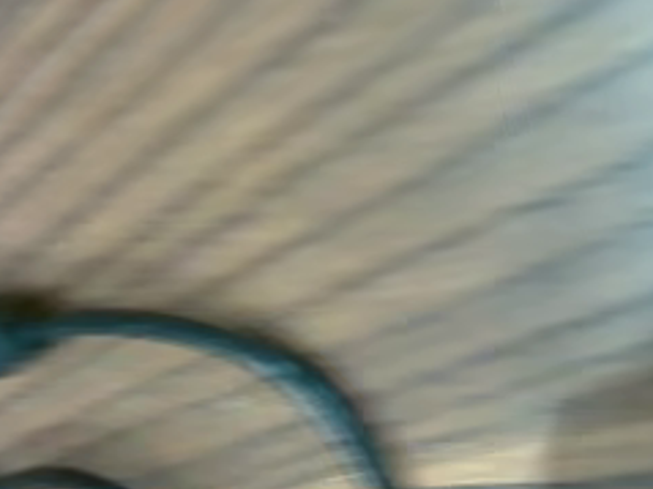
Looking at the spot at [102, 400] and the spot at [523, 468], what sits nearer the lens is the spot at [523, 468].
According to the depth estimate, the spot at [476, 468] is 12 centimetres from the camera.
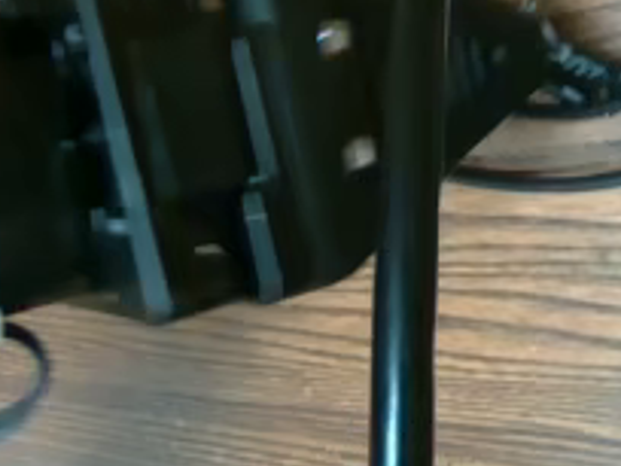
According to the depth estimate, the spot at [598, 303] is 25 centimetres from the camera.
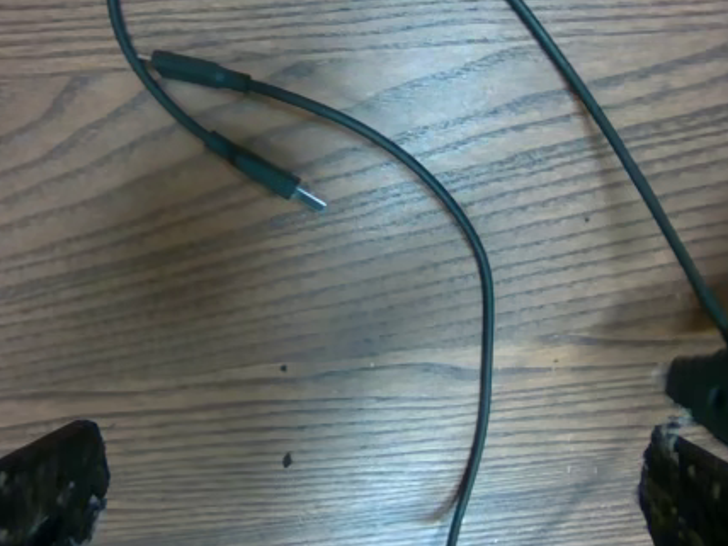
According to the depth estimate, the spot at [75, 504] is 9 centimetres from the camera.
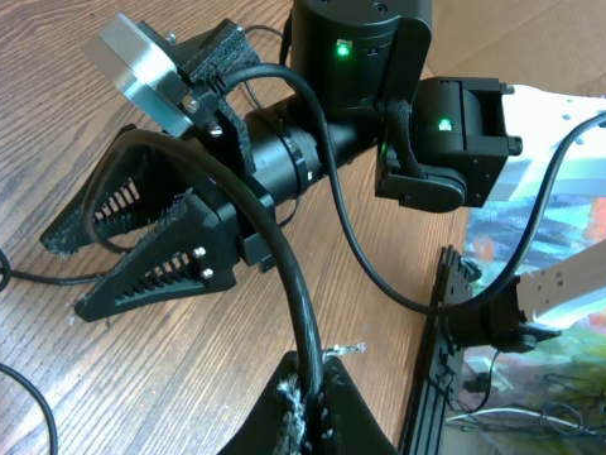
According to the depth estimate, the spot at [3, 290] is 29 centimetres from the camera.
